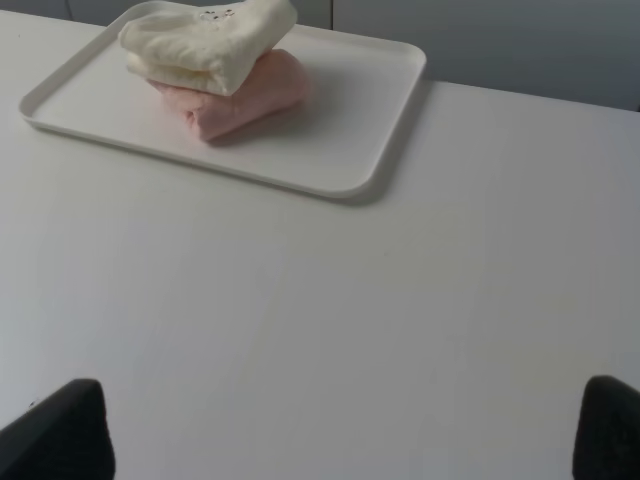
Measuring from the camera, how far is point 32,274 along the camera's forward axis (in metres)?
0.46

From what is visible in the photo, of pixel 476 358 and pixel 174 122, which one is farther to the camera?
pixel 174 122

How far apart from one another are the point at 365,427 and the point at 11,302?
0.887 ft

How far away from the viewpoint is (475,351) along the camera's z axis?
0.42 meters

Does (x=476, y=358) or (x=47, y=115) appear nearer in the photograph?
(x=476, y=358)

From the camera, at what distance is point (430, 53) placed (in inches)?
26.99

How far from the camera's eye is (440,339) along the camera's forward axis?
423 millimetres

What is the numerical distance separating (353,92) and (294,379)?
12.48 inches

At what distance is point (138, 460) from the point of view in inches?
14.61

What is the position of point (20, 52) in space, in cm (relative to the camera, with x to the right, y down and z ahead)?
(-32.1, -20.0, 65.3)

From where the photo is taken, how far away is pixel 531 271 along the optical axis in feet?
1.51

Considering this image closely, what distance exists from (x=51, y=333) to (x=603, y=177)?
455mm

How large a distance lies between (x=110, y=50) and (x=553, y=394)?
0.54m

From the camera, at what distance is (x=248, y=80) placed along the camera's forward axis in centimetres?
56.0

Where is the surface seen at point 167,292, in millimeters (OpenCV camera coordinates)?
(-114, 38, 450)

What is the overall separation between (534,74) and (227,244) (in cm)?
39.8

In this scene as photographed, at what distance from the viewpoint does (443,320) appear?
0.43 metres

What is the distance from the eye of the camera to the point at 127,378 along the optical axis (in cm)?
40.6

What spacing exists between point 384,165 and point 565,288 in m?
0.18

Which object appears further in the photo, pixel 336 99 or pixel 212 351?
pixel 336 99

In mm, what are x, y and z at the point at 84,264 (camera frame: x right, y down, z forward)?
(-181, 18, 468)
